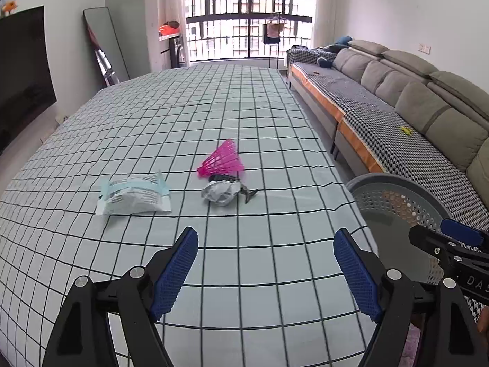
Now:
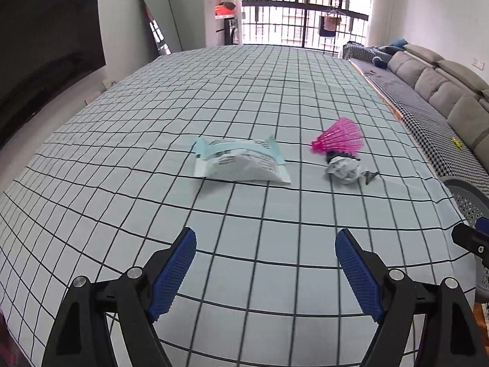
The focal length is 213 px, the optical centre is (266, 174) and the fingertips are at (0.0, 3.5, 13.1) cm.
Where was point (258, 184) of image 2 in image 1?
[146, 215]
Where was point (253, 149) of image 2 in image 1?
[137, 186]
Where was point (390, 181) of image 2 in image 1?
[275, 196]
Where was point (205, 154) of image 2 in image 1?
[106, 194]
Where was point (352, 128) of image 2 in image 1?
[230, 149]
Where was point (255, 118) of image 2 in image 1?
[158, 151]
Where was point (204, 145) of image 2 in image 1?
[107, 186]
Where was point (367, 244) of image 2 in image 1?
[235, 264]
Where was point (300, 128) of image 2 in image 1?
[195, 155]
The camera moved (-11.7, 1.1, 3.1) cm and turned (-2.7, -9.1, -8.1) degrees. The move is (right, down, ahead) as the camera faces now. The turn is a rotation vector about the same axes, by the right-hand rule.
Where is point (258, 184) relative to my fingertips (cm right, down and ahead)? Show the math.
Same point in image 1: (146, 215)
Lens distortion: too large to triangulate
Depth by eye ≈ 24.9 cm
Right of the camera = (x - centre x) * depth / focal length = (258 - 266) * 24.9 / 213 = -0.9 cm
Down from the camera = (y - centre y) * depth / focal length = (184 - 174) * 24.9 / 213 = 1.2 cm
From the fingertips = (right, down, depth) - fingertips = (-0.9, 1.2, 24.9) - (0.0, 3.5, 13.1) = (-0.9, -2.3, 11.8) cm
Between the fingers? no
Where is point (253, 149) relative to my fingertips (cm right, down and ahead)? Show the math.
Same point in image 1: (137, 186)
Lens distortion: too large to triangulate
Depth by eye ≈ 24.3 cm
Right of the camera = (x - centre x) * depth / focal length = (253 - 266) * 24.3 / 213 = -1.5 cm
Down from the camera = (y - centre y) * depth / focal length = (149 - 174) * 24.3 / 213 = -2.9 cm
From the fingertips = (right, down, depth) - fingertips = (-1.5, -2.9, 24.3) - (0.0, 3.5, 13.1) = (-1.5, -6.4, 11.2) cm
Between the fingers? no
